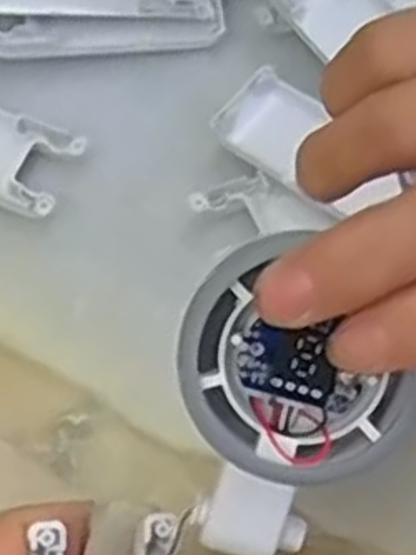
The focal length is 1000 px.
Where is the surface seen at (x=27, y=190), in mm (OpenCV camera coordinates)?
(-74, -35, 409)

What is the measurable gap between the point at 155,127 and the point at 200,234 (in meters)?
0.054

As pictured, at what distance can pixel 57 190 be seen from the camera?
1.345ft

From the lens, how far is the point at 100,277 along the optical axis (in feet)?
1.301

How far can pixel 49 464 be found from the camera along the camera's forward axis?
14.87 inches

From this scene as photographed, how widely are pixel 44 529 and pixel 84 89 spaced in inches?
8.97

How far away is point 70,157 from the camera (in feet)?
1.358

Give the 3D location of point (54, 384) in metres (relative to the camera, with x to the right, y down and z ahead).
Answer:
(-0.060, 0.042, 0.387)

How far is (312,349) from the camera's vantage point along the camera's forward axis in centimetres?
22.8

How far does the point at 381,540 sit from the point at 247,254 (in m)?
0.175

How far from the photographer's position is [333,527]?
14.36 inches

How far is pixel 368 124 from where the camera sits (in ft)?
0.757

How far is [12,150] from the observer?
1.370 feet

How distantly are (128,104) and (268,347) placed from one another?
0.217m

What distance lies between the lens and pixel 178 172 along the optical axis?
0.407 meters

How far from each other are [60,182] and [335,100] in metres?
0.183

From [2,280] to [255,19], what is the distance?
0.516 ft

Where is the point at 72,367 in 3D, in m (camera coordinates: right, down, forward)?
(-0.053, 0.035, 0.388)
